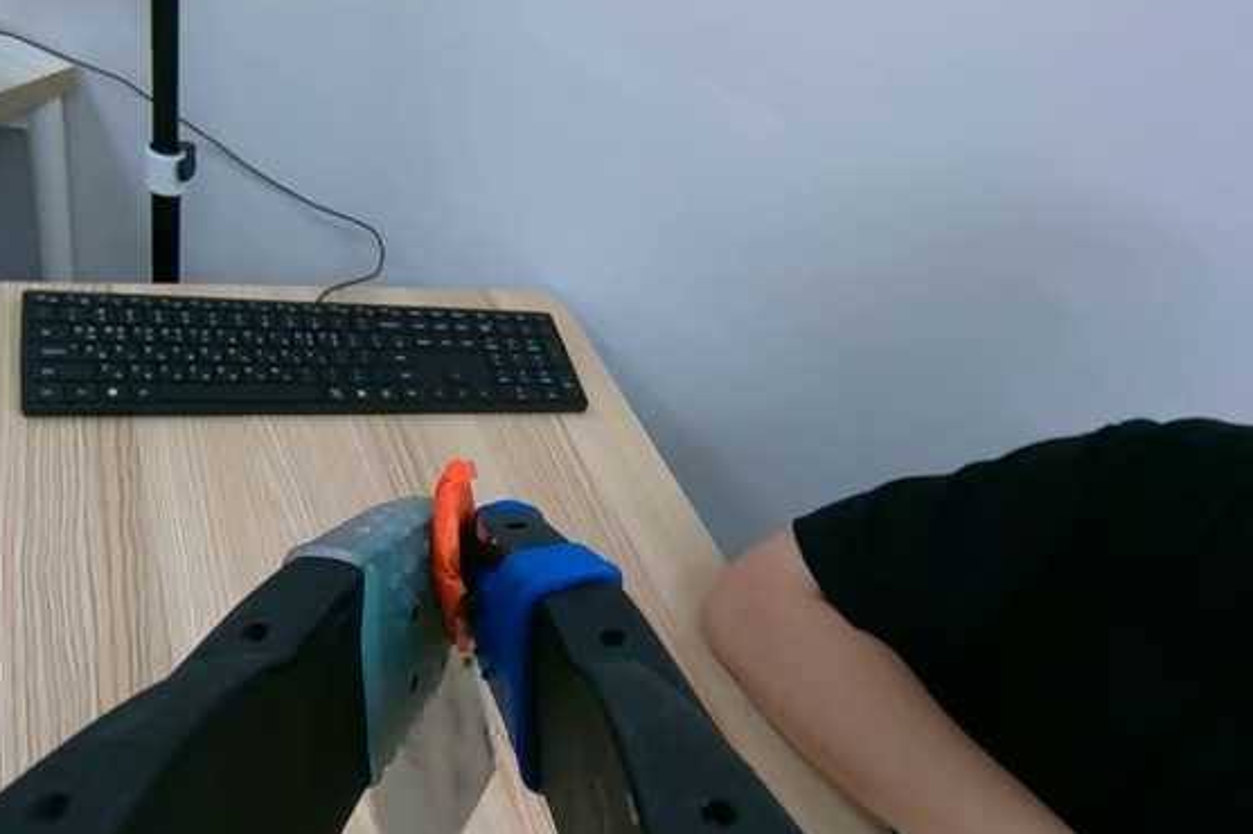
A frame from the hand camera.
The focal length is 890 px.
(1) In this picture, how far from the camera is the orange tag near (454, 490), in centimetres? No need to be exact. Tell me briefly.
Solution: From where the picture was taken, the orange tag near (454, 490) is about 13 centimetres away.
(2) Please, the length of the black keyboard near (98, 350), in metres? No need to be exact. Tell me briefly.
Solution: The true length of the black keyboard near (98, 350), not its pixel size, is 0.41 metres.
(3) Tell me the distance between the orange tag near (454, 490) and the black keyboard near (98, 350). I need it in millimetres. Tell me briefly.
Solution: Going straight from the orange tag near (454, 490) to the black keyboard near (98, 350) covers 572 millimetres.
